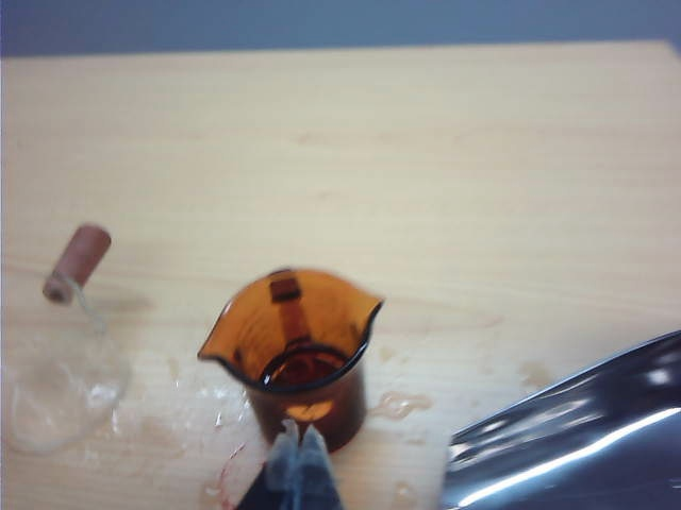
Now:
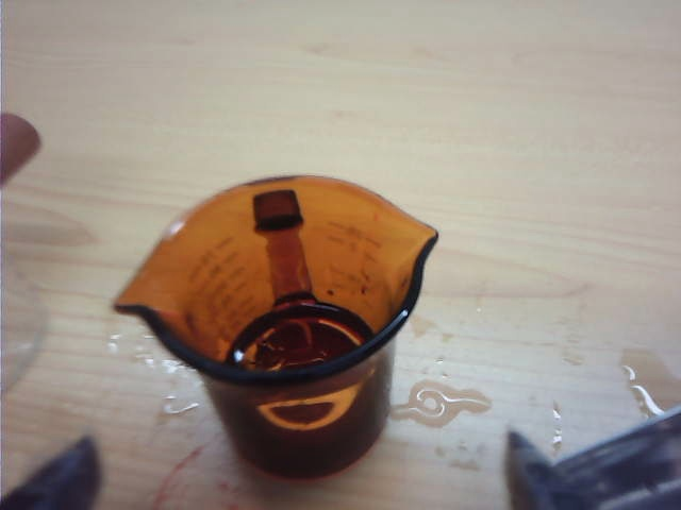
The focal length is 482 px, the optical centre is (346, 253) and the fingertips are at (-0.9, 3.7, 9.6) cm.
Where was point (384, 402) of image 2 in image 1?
[362, 405]
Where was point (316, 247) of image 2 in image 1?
[311, 310]
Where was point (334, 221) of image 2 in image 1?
[321, 294]
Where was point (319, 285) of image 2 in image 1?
[314, 332]
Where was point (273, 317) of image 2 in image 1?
[287, 354]
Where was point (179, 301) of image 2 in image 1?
[232, 348]
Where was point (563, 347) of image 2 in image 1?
[481, 363]
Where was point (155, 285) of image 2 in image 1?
[219, 341]
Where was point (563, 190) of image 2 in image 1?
[488, 249]
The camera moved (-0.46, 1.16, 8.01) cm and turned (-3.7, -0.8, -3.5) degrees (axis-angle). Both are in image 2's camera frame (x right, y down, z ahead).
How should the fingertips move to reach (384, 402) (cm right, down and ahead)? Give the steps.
Match in image 1: (362, 405)
Lens distortion: small
With the camera's turn undone = (362, 405) rotated by (3.7, 0.8, 3.5) degrees = (360, 372)
Disparity in y = 372 − 402 = -30 px
Pixels from centre = 372 − 253 = 119 px
Depth = (focal length × move down − pixels from centre × move ahead) / disparity = (482 × 1.16 − 119 × 8.01) / (-30) = (559.12 − 953.19) / (-30) = -394.07 / (-30) = 13.1 cm
Right of the camera = (x − centre x) × depth / focal length = (384 − 346) × 13.1 / 482 = 1.0 cm
Down from the camera = (y − centre y) × depth / focal length = (402 − 253) × 13.1 / 482 = 4.0 cm
From the fingertips = (right, down, depth) − fingertips = (1.0, 4.0, 13.1) − (-0.9, 3.7, 9.6) = (1.9, 0.3, 3.5) cm
Would closing now pinch that exact spot? no
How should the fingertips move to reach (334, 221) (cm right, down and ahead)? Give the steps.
Match in image 1: (321, 294)
Lens distortion: small
With the camera's turn undone = (321, 294) rotated by (3.7, 0.8, 3.5) degrees = (326, 261)
Disparity in y = 261 − 221 = 40 px
Pixels from centre = 261 − 253 = 8 px
Depth = (focal length × move down − pixels from centre × move ahead) / disparity = (482 × 1.16 − 8 × 8.01) / 40 = (559.12 − 64.08) / 40 = 495.04 / 40 = 12.4 cm
Right of the camera = (x − centre x) × depth / focal length = (334 − 346) × 12.4 / 482 = -0.3 cm
Down from the camera = (y − centre y) × depth / focal length = (221 − 253) × 12.4 / 482 = -0.8 cm
From the fingertips = (right, down, depth) − fingertips = (-0.3, -0.8, 12.4) − (-0.9, 3.7, 9.6) = (0.6, -4.5, 2.8) cm
Would closing now pinch that exact spot? no
